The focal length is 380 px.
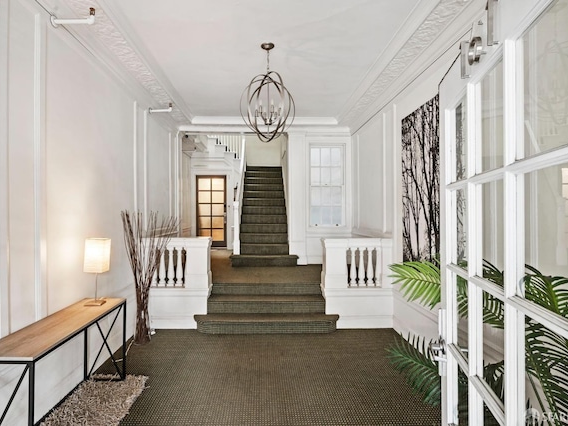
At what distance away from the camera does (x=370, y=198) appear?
214 inches

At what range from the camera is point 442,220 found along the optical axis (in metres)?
1.46

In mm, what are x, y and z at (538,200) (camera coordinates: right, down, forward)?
(546, -27, 832)

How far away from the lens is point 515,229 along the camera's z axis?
35.7 inches

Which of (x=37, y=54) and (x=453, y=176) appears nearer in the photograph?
(x=453, y=176)

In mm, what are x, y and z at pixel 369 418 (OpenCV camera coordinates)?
(564, 1361, 2527)

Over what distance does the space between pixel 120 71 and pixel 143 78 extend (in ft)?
1.12

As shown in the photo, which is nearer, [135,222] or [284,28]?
[284,28]

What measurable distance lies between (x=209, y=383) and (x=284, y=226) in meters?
4.29

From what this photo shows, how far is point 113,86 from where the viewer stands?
3.63 m

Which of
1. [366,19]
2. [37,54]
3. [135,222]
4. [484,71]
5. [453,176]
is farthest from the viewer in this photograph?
[135,222]

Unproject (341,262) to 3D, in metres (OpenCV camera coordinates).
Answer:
(0.69, 0.60, 4.60)

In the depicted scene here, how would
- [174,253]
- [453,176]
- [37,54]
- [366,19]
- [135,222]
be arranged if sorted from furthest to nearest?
[174,253] → [135,222] → [366,19] → [37,54] → [453,176]

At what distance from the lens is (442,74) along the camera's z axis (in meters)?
3.13

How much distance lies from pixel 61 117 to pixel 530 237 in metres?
2.94

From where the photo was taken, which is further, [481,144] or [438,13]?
[438,13]

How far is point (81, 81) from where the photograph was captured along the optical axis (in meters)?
3.01

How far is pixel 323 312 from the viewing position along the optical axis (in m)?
4.55

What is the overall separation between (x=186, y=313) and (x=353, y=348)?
6.43 feet

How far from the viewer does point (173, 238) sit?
4519mm

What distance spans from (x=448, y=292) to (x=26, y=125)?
2484 mm

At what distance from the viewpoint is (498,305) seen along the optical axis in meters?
1.07

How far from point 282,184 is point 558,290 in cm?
784
